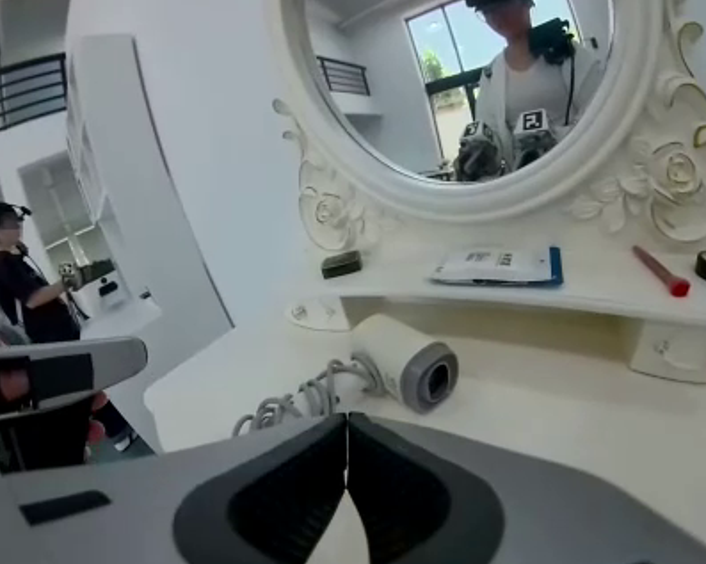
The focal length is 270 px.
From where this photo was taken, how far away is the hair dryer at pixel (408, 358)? Estimated at 24.3 cm.
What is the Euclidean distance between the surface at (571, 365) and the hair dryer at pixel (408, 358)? roughly 19.1 cm
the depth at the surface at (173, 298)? I'd say 92.8 cm.
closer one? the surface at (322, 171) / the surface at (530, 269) The surface at (530, 269), it seems.
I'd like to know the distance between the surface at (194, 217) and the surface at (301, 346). Approximately 76.9 cm.
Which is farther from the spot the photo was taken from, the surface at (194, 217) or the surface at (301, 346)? I think the surface at (194, 217).
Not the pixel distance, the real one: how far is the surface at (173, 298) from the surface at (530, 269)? Just about 111.3 cm.
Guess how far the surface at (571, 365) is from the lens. I'd say 24.2 cm.
